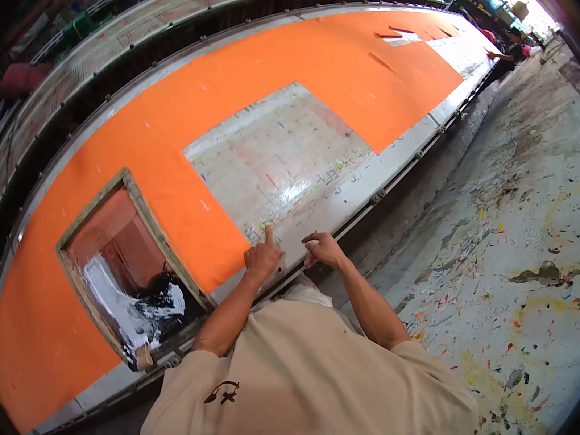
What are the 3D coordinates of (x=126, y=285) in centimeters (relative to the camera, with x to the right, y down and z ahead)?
(-53.5, 22.2, 56.2)

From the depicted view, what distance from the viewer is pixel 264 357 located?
0.925 feet

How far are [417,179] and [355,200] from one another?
128.5 cm

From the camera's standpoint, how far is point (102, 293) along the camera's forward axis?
539 mm

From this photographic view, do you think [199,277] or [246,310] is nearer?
[246,310]

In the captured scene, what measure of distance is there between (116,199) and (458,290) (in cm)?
122.4

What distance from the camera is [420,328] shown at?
0.606 metres

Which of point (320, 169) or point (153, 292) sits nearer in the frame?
point (153, 292)

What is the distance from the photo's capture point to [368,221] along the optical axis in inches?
66.74

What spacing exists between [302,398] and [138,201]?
654 mm

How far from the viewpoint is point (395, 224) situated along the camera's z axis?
60.91 inches

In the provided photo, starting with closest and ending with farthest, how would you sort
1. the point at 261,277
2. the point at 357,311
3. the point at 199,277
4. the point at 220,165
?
1. the point at 357,311
2. the point at 261,277
3. the point at 199,277
4. the point at 220,165

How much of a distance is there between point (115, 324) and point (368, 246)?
58.94 inches

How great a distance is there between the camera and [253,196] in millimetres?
716

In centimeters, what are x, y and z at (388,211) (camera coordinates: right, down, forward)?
(78.0, -4.8, 165.3)

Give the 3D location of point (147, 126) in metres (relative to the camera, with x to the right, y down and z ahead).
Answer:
(-0.606, -0.398, 0.752)

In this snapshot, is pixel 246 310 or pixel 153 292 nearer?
pixel 246 310

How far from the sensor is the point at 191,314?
60.3 cm

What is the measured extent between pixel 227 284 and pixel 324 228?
0.352m

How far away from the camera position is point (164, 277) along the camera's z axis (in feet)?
1.954

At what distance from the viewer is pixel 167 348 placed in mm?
531

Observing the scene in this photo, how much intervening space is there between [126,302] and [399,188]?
191.8 centimetres

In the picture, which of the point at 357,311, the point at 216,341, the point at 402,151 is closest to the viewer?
the point at 216,341
